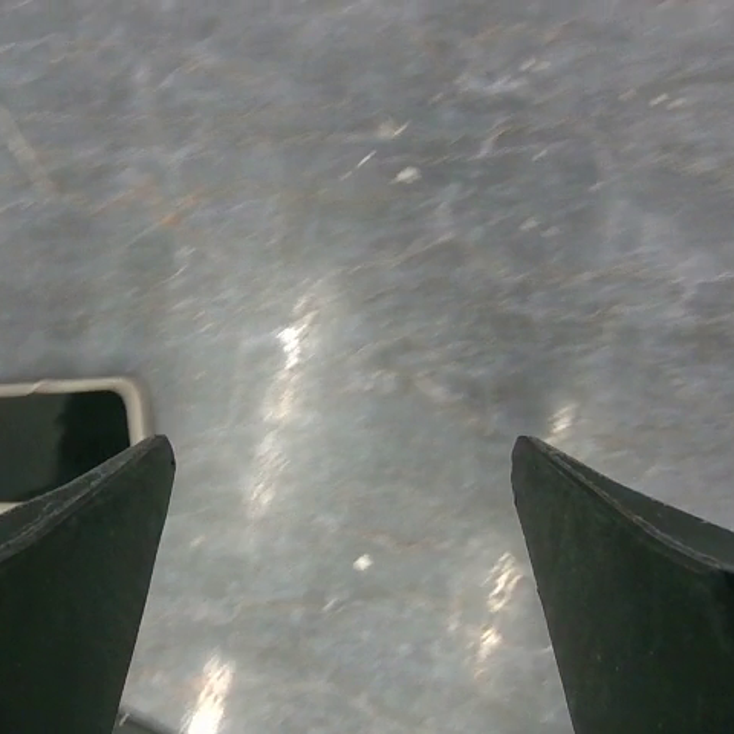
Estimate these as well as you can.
Need to know: does aligning with the phone at (3, 444) require a leftward move of the jaws?
Options: No | Yes
Yes

How far forward until the jaws are level with the phone at (3, 444)?
Options: 119mm | 64mm
119mm

